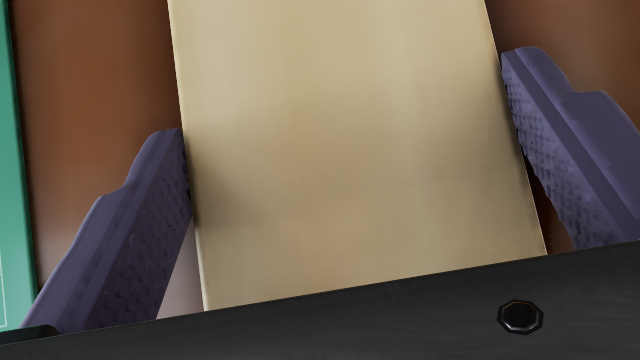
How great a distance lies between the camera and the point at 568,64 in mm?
151

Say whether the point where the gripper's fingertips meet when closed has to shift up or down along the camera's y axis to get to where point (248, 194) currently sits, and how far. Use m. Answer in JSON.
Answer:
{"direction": "down", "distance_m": 0.021}

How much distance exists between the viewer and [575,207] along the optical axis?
9.7 cm

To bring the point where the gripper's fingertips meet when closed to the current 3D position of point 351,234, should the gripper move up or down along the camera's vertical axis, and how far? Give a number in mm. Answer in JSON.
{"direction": "down", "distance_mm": 31}

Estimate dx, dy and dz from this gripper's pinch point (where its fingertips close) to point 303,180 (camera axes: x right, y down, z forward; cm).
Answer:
(-1.0, 1.7, -1.0)

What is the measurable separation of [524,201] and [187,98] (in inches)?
3.76

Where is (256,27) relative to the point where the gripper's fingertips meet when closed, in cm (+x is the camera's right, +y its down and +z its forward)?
(-2.4, -2.7, 0.1)

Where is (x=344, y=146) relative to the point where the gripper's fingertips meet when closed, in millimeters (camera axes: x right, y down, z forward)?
(1, 8, -10)

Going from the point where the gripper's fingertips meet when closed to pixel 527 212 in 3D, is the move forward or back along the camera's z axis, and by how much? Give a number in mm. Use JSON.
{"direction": "back", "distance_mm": 22}

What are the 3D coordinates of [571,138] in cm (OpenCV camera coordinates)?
(4.8, -0.8, 10.2)

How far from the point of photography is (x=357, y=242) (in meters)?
0.14

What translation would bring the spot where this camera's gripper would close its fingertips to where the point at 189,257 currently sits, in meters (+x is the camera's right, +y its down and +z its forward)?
(-0.046, 0.041, 0.012)

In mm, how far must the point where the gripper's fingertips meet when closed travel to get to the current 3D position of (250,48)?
33

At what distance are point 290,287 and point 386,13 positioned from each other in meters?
0.08

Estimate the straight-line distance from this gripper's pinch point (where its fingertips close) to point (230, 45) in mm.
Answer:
38

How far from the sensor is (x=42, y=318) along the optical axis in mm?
98

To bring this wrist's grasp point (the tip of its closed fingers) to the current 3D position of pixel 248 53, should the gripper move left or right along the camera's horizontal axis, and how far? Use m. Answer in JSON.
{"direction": "left", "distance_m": 0.026}

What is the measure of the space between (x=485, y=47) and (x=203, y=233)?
9.0 cm

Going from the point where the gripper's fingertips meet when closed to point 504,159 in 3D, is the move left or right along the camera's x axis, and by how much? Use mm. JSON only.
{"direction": "right", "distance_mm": 40}

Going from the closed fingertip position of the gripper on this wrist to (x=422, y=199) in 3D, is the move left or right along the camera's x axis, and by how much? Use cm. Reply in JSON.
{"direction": "right", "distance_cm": 2.0}
